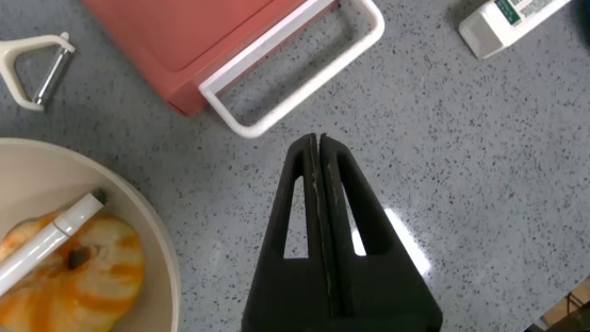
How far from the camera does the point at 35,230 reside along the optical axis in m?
0.25

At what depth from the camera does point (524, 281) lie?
323 millimetres

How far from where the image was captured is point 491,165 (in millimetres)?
322

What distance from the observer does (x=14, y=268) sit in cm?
23.3

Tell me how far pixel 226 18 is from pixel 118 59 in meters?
0.12

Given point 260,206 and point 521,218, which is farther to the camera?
point 521,218

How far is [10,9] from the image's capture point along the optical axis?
28.5 cm

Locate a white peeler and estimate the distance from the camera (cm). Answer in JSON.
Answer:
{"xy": [28, 63], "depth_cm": 28.3}

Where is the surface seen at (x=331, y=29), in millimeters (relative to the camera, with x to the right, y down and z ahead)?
(33, -124, 310)

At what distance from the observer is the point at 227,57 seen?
0.770 ft

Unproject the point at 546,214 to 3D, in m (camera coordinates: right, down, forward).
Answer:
(0.238, 0.046, 0.327)

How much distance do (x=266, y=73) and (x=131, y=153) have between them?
13.6cm

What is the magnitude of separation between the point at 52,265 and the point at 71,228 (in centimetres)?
3.3

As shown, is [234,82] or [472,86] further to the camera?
[472,86]

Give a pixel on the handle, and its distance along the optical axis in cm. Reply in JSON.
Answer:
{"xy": [295, 70], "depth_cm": 30.6}

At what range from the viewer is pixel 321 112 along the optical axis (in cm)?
30.7

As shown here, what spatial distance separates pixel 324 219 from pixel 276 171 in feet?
0.70

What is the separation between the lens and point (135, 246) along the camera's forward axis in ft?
0.87

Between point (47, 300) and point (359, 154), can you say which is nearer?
point (47, 300)

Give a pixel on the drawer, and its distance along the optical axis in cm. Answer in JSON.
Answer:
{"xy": [199, 20], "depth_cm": 22.6}
